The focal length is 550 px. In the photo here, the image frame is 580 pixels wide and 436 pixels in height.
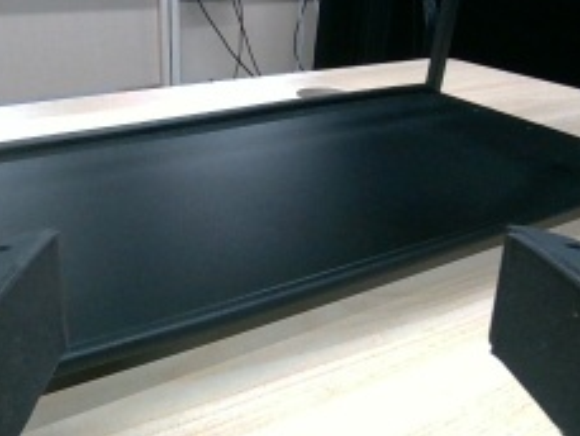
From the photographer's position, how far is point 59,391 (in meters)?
0.163

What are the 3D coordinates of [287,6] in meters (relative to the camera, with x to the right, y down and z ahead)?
(-0.012, -0.680, 1.767)

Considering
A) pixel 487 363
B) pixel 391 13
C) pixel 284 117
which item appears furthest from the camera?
pixel 391 13

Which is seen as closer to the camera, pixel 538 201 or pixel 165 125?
pixel 538 201

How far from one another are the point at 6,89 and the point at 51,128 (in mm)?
1199

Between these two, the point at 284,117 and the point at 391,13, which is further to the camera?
the point at 391,13

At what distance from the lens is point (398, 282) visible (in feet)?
0.779

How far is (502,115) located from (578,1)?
79.8cm

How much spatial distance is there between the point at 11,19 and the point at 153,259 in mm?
1377

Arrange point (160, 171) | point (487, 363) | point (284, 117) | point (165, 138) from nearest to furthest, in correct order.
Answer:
point (487, 363), point (160, 171), point (165, 138), point (284, 117)

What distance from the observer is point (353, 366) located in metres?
0.188

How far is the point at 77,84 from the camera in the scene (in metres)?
1.482

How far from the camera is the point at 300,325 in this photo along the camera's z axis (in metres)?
0.205

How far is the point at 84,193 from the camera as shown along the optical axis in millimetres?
263

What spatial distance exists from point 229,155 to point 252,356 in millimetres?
158

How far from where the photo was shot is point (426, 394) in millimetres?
181

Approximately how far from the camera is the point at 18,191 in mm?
262

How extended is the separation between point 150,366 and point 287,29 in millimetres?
1762

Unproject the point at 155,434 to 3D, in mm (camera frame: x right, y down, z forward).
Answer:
(-38, 62, 153)

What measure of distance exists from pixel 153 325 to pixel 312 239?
0.089 metres

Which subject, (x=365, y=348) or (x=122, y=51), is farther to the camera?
(x=122, y=51)

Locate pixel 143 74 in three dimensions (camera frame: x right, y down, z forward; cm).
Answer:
(-43.6, -42.3, 158.5)

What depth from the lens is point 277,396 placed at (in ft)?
0.565
